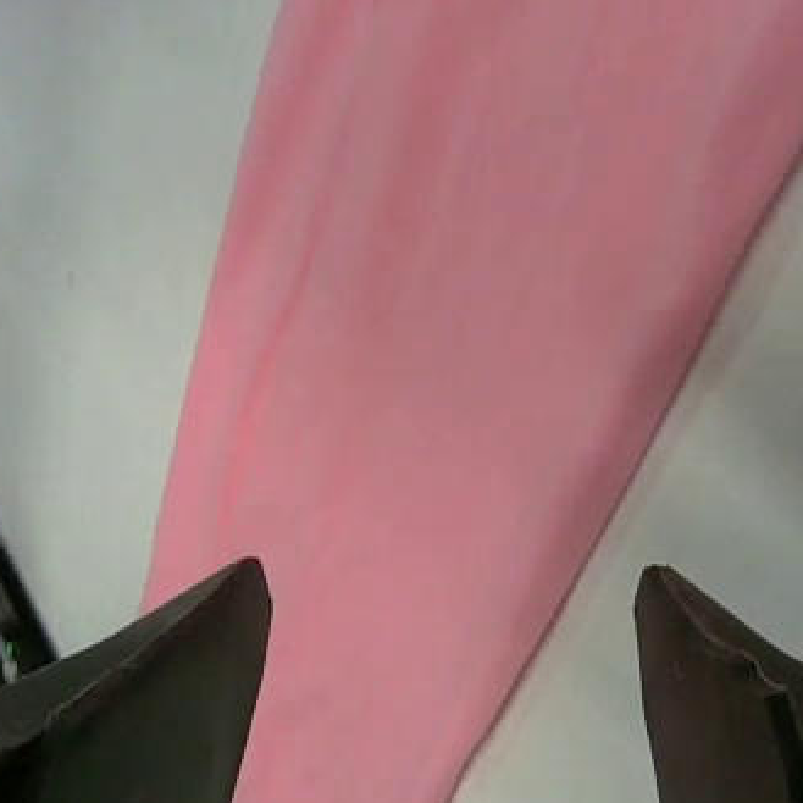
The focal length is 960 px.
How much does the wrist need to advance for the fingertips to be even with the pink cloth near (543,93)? 0.13 metres
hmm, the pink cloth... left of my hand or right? right
